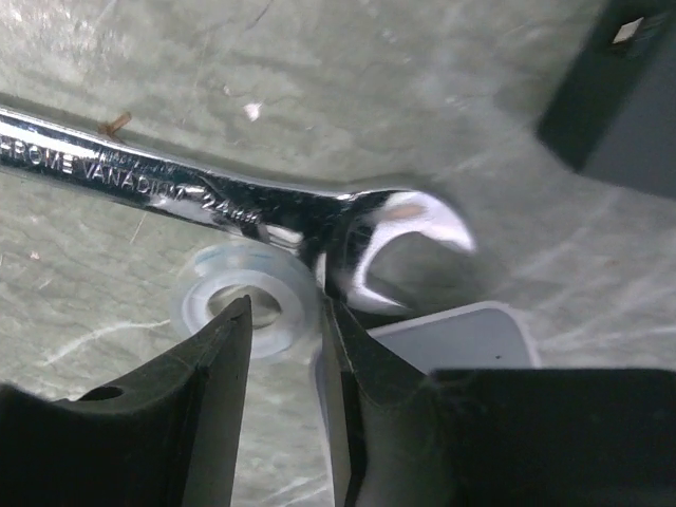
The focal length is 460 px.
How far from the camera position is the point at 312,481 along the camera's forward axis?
9.01 inches

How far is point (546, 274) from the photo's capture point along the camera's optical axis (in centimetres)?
15.8

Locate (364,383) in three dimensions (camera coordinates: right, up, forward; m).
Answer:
(0.004, -0.022, 0.077)

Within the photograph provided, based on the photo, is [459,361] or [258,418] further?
[258,418]

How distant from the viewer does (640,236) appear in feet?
0.495

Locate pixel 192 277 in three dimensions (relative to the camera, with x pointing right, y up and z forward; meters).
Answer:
(-0.048, -0.008, 0.149)

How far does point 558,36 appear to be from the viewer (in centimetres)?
11.4

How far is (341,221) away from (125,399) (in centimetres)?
8.4

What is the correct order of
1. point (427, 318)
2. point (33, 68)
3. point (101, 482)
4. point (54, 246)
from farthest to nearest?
point (427, 318)
point (54, 246)
point (33, 68)
point (101, 482)

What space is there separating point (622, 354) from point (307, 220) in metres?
0.137

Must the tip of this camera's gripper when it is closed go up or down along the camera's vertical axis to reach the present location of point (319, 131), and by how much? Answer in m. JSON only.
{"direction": "up", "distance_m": 0.051}

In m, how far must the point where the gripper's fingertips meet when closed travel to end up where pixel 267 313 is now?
0.013

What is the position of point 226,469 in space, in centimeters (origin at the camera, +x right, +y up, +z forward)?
(-2.5, -4.8, 9.9)

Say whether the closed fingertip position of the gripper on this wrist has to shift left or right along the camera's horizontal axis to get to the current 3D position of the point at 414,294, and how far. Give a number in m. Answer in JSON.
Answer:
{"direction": "right", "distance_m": 0.043}

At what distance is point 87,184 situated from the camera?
124mm

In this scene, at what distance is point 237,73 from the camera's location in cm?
11.4

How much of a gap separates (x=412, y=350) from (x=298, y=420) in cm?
6.8

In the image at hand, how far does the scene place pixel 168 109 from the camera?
11.8cm

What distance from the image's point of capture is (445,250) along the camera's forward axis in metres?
0.149

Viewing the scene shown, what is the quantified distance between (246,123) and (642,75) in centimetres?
9.0

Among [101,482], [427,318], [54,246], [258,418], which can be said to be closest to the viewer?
[101,482]

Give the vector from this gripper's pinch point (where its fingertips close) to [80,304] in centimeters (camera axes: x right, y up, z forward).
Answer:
(-7.4, 0.0, 0.6)

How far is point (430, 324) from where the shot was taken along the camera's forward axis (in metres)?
0.162

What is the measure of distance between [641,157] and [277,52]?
88 millimetres

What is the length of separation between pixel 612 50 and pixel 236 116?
0.090 m

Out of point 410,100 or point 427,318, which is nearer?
point 410,100
